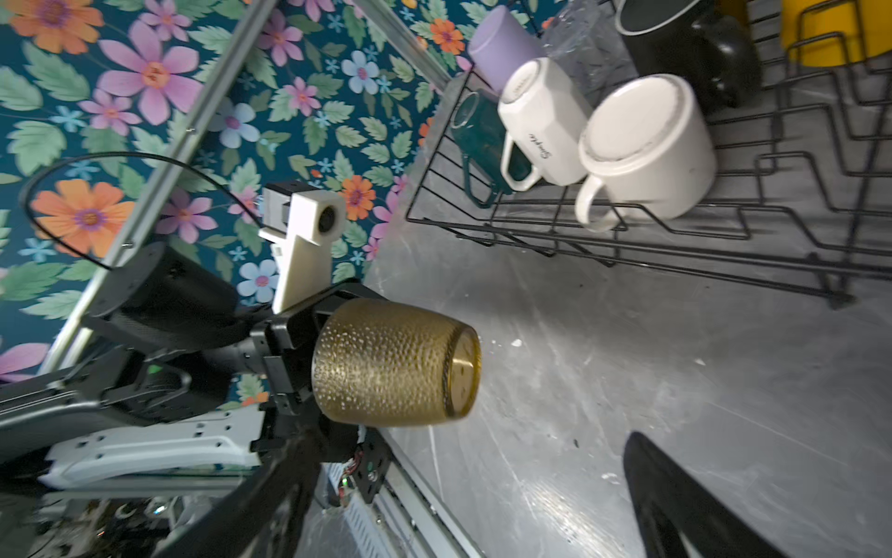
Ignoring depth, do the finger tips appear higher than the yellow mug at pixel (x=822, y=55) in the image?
No.
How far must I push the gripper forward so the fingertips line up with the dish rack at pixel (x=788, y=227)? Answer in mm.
Approximately 159 millimeters.
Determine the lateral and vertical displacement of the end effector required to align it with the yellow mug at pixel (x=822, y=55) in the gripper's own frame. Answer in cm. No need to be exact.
26 centimeters right, 12 centimeters up.
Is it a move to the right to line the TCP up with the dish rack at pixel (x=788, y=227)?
Yes.
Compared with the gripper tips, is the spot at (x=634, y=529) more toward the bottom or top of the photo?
Bottom.
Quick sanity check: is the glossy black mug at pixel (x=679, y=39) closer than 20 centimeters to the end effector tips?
No.
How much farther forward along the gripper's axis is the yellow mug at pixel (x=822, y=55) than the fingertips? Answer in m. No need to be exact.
Approximately 0.20 meters.
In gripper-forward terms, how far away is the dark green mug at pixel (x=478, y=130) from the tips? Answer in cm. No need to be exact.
Approximately 32 centimeters.
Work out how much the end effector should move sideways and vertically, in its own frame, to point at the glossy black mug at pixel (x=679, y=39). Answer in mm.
161 millimeters right, 126 millimeters up.
